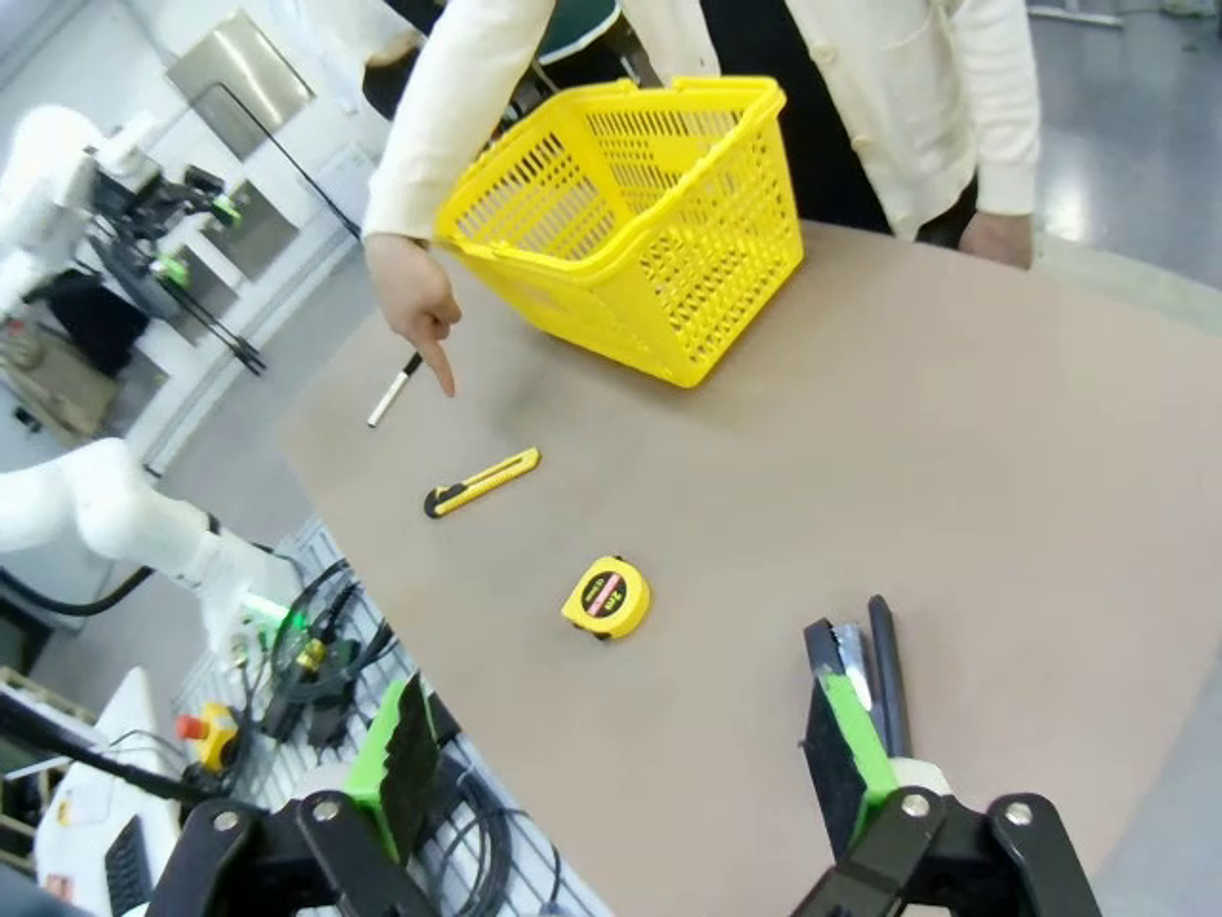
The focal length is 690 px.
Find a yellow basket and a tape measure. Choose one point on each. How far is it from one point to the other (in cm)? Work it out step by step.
Yellow basket: pixel (625, 276), depth ≈ 48.9 cm
Tape measure: pixel (608, 602), depth ≈ 51.6 cm
Difference in the image plane ≈ 24.0 cm
Depth difference = 51.6 - 48.9 = 2.7 cm
Total distance = sqrt(difference in the image plane^2 + depth difference^2) = sqrt(24.0^2 + 2.7^2) = 24.2 cm
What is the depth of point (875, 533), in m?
0.459
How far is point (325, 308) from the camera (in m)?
3.916
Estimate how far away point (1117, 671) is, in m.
0.321
